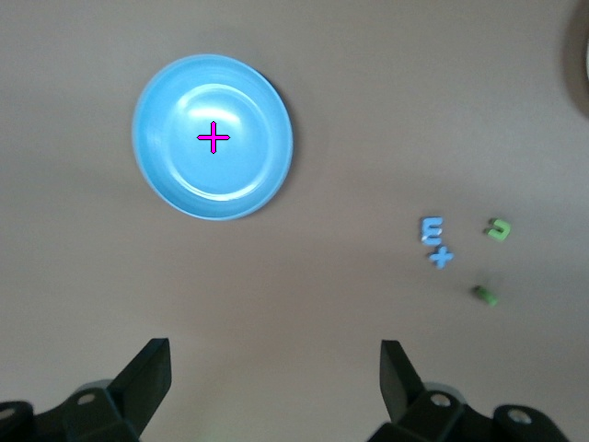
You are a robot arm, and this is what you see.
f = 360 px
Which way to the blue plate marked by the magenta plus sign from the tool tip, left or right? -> Left.
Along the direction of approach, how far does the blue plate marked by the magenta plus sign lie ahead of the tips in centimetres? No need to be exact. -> 30 cm.
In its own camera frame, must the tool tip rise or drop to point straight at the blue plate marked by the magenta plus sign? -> Up.
